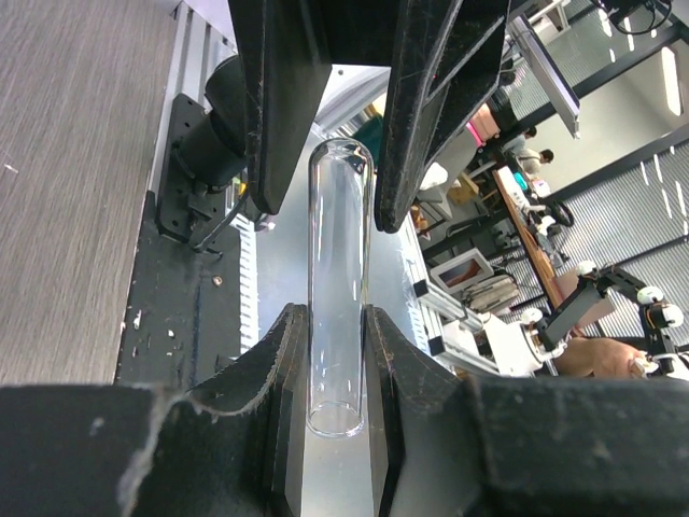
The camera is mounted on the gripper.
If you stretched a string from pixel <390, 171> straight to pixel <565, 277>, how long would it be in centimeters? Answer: 304.3 centimeters
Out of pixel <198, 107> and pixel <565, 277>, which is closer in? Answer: Pixel <198, 107>
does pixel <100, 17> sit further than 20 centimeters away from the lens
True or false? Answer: True
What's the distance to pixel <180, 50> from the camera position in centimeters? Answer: 53.7 centimeters
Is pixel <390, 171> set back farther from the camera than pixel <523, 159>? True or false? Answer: False
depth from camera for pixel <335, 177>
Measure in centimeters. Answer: 13.5 centimeters
